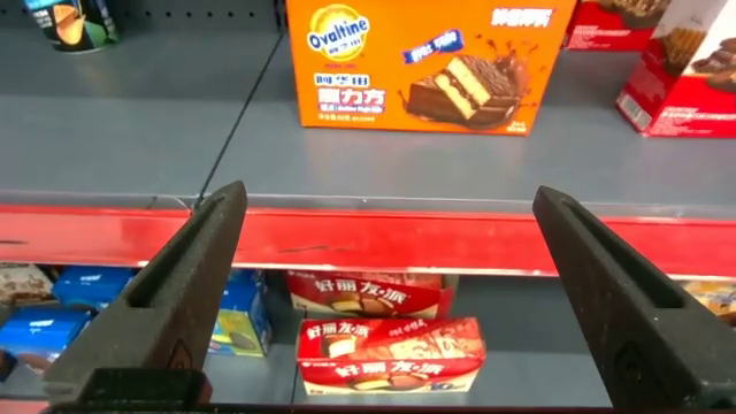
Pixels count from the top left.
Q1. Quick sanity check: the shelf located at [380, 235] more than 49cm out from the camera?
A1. No.

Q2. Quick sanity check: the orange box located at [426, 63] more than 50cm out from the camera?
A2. No.

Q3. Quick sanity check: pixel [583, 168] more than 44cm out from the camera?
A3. No.

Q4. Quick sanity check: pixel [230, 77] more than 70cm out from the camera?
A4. No.

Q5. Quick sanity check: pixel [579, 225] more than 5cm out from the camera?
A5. Yes.

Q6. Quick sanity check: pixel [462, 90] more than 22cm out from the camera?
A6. Yes.

